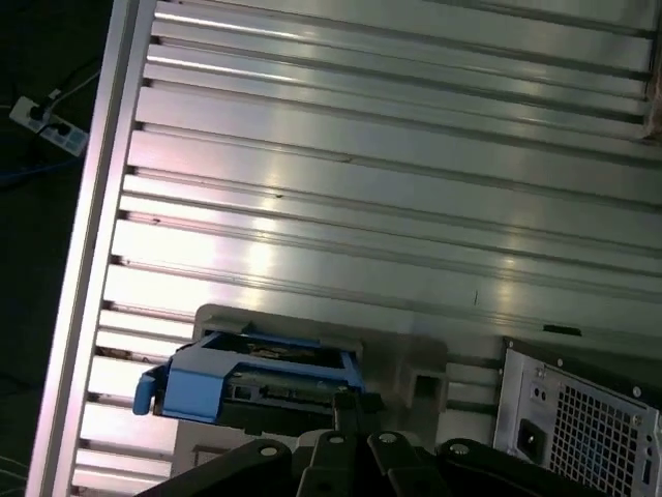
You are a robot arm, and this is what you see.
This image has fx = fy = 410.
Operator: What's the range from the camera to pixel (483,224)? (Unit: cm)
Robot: The camera is 36.9 centimeters from pixel (483,224).
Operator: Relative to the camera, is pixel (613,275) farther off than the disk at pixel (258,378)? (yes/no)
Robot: yes
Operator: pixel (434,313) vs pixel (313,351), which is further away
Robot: Pixel (434,313) is the more distant one.
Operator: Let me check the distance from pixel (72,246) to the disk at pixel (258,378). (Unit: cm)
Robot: Best guess: 24.5 centimeters.
